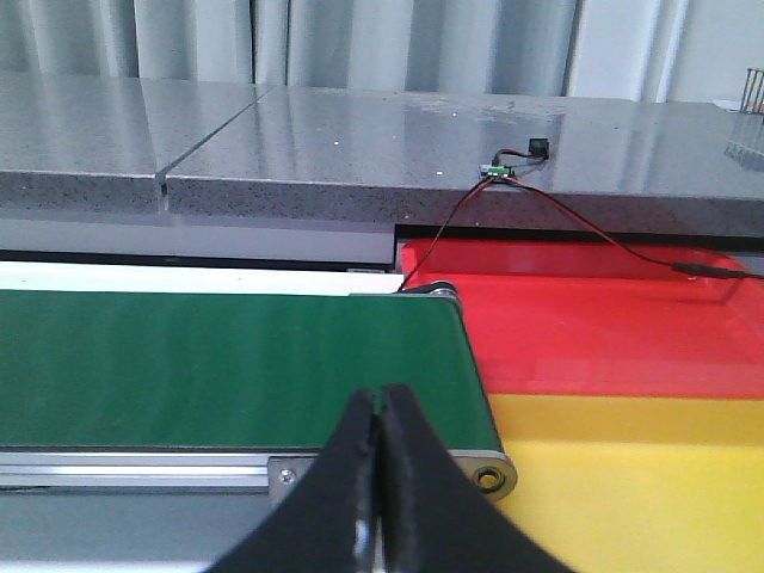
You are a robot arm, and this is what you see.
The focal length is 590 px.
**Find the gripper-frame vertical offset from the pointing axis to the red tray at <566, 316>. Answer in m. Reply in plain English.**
The up/down offset of the red tray at <566, 316> from the tool axis, in the gripper frame, is 0.150 meters down.

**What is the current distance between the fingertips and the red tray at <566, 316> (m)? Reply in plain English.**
The red tray at <566, 316> sits 0.439 meters from the gripper's fingertips.

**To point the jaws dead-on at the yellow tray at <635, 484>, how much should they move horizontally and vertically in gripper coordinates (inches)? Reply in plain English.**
In the gripper's own frame, pointing the fingers straight at the yellow tray at <635, 484> calls for a shift of 5.8 inches to the right and 6.6 inches down.

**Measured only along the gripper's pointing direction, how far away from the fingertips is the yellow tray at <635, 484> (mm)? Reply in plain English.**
The gripper's remaining advance to be level with the yellow tray at <635, 484> is 185 millimeters.

